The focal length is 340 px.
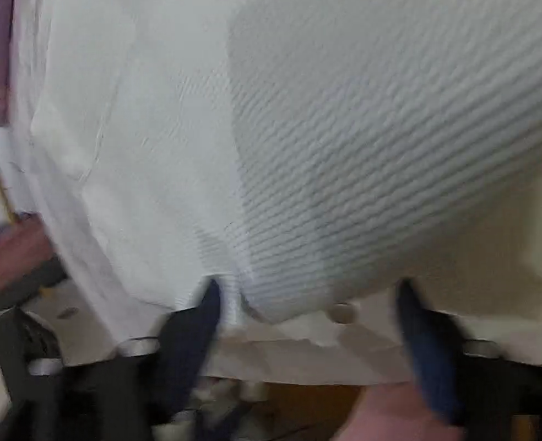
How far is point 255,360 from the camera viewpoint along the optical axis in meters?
0.292

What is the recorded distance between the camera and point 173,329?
86 millimetres

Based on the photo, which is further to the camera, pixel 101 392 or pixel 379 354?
pixel 379 354

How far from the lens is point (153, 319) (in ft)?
1.545

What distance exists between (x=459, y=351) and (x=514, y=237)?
0.176 ft

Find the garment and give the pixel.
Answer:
(390, 114)

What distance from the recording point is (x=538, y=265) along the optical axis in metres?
0.094

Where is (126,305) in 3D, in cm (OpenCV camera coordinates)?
(-26.1, 15.3, 55.7)

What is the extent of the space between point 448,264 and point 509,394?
0.073 m

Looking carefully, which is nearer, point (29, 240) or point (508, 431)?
point (508, 431)

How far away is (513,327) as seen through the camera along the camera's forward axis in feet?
0.367

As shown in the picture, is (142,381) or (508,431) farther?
(142,381)

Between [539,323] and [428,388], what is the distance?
0.078 meters

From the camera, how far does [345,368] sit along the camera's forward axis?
205 mm

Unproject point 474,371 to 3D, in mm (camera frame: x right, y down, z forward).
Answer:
(45, 36, 62)

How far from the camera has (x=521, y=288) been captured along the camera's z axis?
0.102 meters

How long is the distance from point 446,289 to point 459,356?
0.206 feet

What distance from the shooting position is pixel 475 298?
0.118 meters
